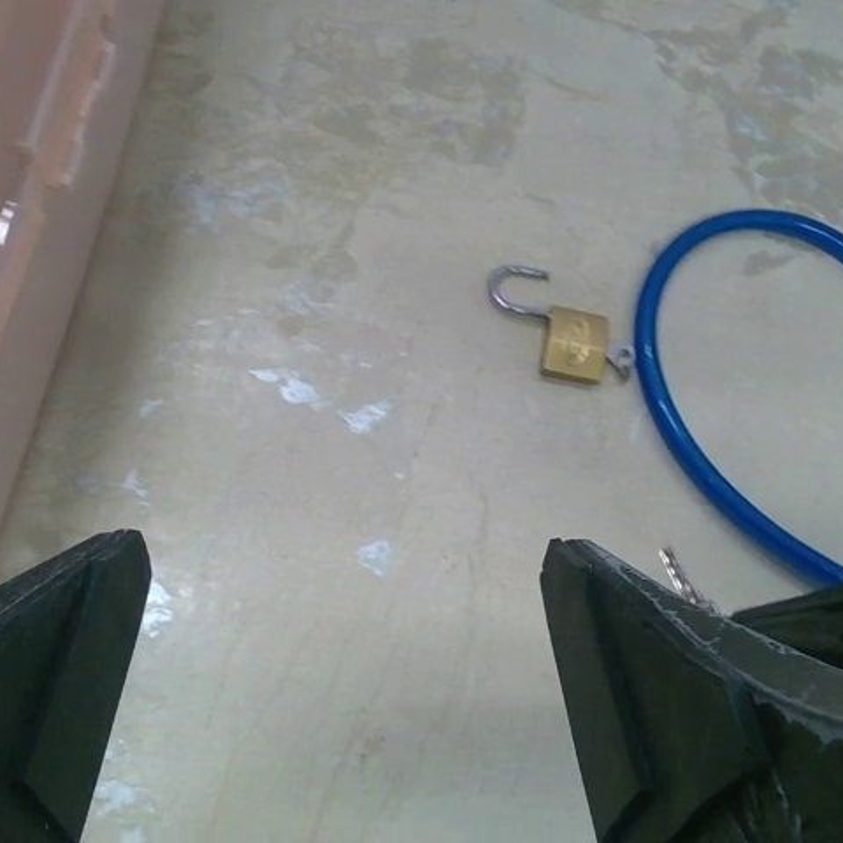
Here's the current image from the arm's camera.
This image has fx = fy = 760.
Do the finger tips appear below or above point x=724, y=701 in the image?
above
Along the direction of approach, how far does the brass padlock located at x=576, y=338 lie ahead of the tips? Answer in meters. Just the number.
0.215
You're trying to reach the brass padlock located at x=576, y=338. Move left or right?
right
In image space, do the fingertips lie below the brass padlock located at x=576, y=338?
yes
